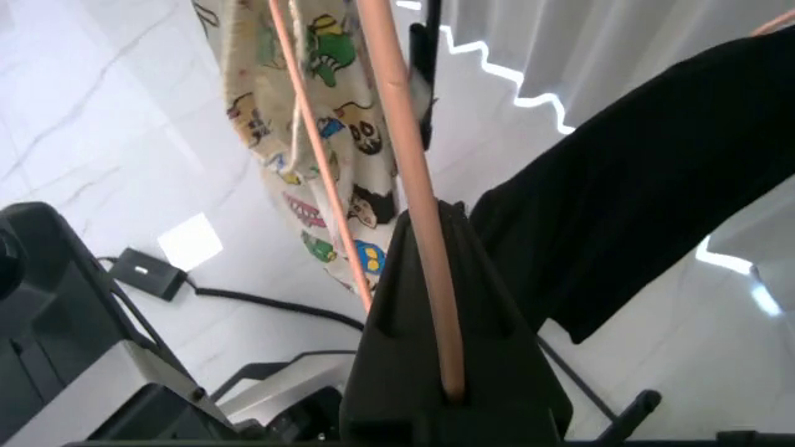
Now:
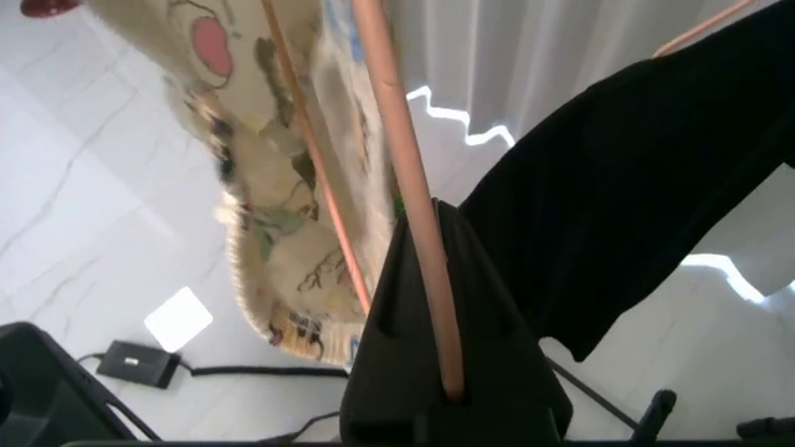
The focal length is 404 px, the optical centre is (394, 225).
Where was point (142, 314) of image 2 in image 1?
[156, 231]
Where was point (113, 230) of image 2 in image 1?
[138, 143]
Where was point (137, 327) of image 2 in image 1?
[150, 240]
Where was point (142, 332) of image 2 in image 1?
[154, 245]
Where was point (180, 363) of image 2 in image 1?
[186, 280]
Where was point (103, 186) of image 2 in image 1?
[133, 98]
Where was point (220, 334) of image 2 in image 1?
[227, 262]
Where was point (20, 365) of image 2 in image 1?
[34, 241]
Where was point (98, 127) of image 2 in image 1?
[135, 37]
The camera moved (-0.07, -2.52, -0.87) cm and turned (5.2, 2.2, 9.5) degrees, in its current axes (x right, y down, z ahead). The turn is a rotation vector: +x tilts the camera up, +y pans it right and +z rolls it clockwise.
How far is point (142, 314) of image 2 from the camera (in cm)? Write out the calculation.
Same point in image 1: (156, 231)
Lens distortion: small
With the camera's turn undone = (156, 231) rotated by (-5.2, -2.2, -9.5) degrees = (140, 310)
Disparity in y = 310 - 314 = -4 px, too small to triangulate
Depth: about 130.8 cm
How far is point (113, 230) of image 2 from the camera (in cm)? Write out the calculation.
Same point in image 1: (138, 143)
Lens distortion: small
With the camera's turn undone = (138, 143) rotated by (-5.2, -2.2, -9.5) degrees = (111, 224)
Disparity in y = 224 - 230 = -6 px, too small to triangulate
Depth: about 148.1 cm
